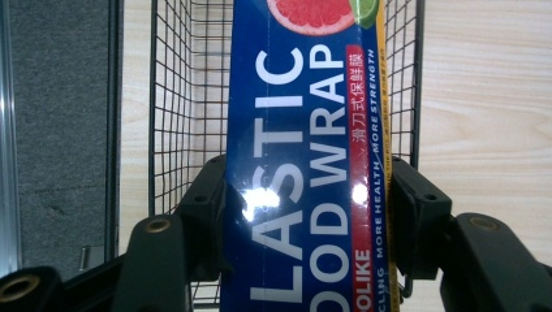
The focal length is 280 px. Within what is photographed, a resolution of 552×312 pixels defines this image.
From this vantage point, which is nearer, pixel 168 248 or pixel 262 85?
pixel 168 248

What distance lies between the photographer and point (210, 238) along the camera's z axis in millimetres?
73

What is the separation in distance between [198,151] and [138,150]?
0.049 meters

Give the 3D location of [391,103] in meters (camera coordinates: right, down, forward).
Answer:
(0.096, -0.044, 0.236)

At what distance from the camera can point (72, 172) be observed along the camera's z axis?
0.828m

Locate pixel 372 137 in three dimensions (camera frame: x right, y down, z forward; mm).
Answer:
(27, -5, 80)

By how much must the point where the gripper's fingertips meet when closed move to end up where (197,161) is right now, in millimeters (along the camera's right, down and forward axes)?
(-73, -3, 112)

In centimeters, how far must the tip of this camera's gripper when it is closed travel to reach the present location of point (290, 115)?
3.7

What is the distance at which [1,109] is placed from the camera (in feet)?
2.662

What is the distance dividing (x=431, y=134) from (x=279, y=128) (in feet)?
0.675

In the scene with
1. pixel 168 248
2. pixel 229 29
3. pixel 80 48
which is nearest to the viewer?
pixel 168 248

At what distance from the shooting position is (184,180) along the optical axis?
0.738 feet

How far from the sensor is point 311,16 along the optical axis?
86 mm

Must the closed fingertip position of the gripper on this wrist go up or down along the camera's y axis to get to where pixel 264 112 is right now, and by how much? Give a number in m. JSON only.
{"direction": "up", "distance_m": 0.020}

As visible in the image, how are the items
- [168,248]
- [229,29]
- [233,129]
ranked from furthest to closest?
[229,29] → [233,129] → [168,248]

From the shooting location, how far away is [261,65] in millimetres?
85

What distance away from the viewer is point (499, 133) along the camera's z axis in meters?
0.243

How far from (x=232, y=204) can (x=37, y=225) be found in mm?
1042

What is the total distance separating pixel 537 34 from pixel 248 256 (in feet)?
1.024

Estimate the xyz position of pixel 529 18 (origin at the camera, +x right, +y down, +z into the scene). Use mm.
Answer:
(216, -117, 240)

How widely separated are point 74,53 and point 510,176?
40.59 inches

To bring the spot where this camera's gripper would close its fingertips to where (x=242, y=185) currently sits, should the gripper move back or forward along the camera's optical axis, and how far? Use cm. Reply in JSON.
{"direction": "back", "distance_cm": 3.2}

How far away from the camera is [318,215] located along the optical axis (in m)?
0.078

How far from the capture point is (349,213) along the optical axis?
0.077m

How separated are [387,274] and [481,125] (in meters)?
0.230

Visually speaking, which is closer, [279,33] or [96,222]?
[279,33]

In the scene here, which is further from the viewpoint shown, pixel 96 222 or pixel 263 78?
pixel 96 222
